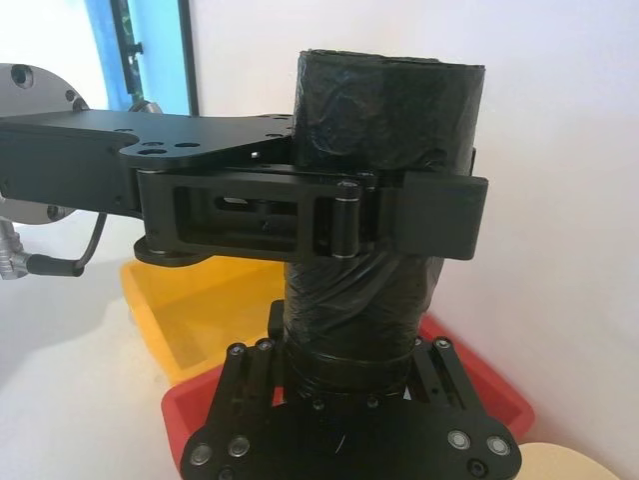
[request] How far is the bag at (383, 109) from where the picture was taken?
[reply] 3 inches
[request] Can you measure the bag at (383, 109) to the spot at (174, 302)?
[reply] 17 inches
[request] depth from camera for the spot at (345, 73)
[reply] 3 inches
